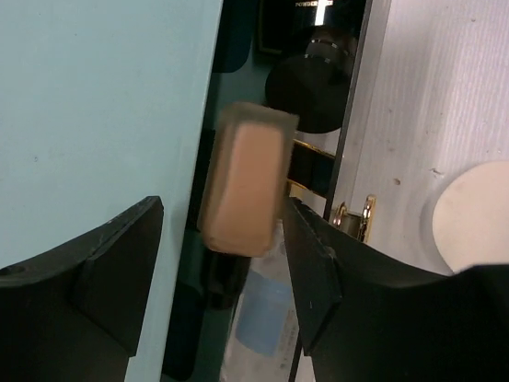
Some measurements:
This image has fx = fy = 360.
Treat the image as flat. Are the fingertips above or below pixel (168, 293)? above
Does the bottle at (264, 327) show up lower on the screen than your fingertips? yes
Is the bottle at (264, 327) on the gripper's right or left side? right
